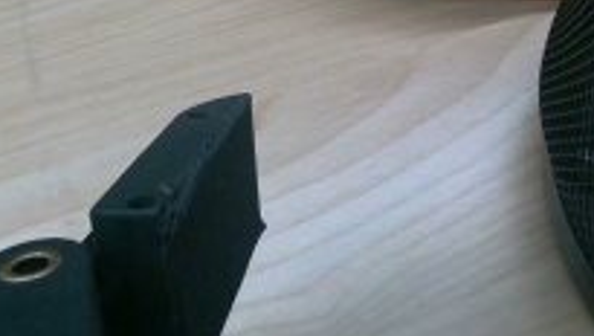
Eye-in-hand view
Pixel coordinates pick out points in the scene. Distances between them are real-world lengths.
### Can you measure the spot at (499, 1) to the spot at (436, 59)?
0.039 meters

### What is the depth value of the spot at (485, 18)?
0.216 meters

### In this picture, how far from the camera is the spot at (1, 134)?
0.210 meters

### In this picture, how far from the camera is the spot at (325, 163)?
0.190 meters

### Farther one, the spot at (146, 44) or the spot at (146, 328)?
The spot at (146, 44)

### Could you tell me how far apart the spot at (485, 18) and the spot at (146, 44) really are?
0.120 meters

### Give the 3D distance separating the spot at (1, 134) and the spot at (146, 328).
0.153 meters

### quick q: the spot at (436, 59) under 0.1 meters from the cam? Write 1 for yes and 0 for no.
0

